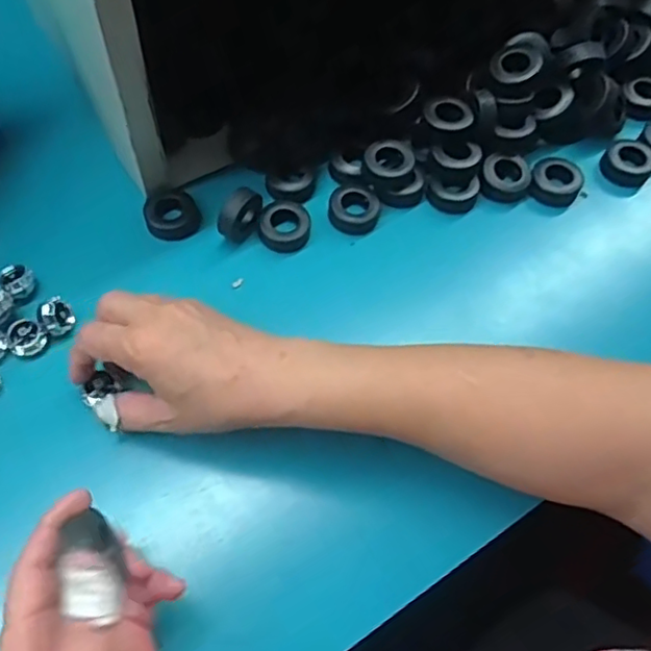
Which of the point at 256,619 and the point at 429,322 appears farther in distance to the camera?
the point at 429,322

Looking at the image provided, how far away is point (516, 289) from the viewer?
1.590 feet

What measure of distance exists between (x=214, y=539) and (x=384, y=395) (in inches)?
5.23

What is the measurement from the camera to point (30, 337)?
16.51 inches

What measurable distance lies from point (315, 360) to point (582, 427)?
5.41 inches

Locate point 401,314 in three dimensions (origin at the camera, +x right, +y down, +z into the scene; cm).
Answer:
(5.6, -0.9, 49.1)

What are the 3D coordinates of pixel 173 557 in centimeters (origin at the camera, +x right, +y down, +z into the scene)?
(-8.8, 13.4, 36.8)

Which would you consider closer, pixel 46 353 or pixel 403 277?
pixel 46 353

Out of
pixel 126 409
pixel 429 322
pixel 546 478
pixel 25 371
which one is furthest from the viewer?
pixel 429 322

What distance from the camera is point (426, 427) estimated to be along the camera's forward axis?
34.2cm

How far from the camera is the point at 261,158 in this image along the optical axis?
0.509 m

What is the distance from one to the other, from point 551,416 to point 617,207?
28.1cm

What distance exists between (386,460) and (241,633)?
126 mm

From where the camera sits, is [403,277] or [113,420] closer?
[113,420]

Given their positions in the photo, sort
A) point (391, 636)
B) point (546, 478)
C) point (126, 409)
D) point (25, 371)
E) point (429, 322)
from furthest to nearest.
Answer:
point (391, 636) → point (429, 322) → point (25, 371) → point (126, 409) → point (546, 478)

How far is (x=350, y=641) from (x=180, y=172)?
13.97 inches

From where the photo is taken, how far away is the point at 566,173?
0.528 m

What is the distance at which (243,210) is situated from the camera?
469 millimetres

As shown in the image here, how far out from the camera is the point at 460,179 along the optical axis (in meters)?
0.519

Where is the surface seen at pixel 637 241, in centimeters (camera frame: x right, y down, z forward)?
(23.6, -6.4, 51.2)

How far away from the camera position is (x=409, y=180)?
521 mm

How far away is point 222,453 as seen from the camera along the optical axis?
394mm

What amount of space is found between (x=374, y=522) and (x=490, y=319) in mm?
176
